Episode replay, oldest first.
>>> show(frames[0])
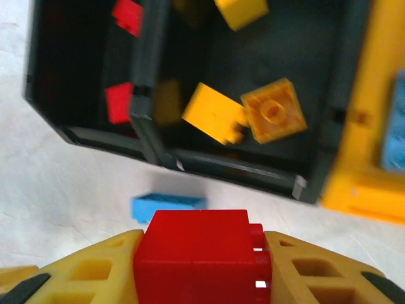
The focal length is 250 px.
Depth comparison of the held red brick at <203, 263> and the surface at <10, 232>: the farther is the surface at <10, 232>.
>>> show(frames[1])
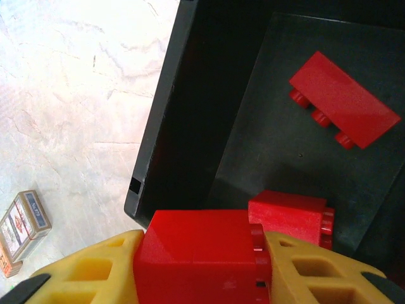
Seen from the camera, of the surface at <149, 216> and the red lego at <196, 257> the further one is the surface at <149, 216>.
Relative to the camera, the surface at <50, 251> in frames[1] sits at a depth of 0.316m.
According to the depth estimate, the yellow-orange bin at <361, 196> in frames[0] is 0.144m from the camera.
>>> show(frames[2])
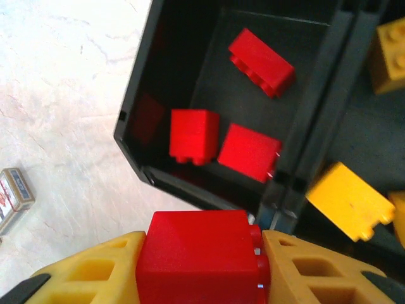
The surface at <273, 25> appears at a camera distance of 0.204m.
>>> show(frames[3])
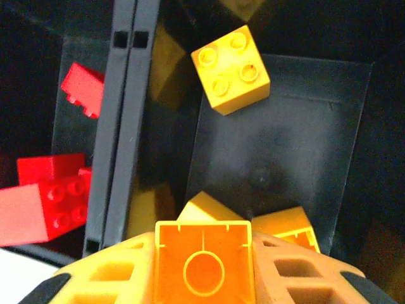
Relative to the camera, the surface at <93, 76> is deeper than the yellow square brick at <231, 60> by 0.030m.
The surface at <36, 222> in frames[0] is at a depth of 0.327m.
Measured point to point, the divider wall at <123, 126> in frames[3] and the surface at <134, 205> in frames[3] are 0.035m apart.
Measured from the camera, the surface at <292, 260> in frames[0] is 0.068m away.
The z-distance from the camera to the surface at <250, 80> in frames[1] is 0.167m.
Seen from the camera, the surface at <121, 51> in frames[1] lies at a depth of 0.230m.
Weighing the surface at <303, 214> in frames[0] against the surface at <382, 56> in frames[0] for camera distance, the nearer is the surface at <382, 56> in frames[0].
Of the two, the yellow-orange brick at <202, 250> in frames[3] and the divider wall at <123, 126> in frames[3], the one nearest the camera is the yellow-orange brick.
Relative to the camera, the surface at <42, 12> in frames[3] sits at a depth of 0.163m.
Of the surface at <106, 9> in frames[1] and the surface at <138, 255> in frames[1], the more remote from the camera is the surface at <106, 9> in frames[1].
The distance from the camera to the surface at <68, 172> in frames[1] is 0.284m.
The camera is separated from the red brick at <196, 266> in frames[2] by 0.071m.
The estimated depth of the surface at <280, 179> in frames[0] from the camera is 0.167m.
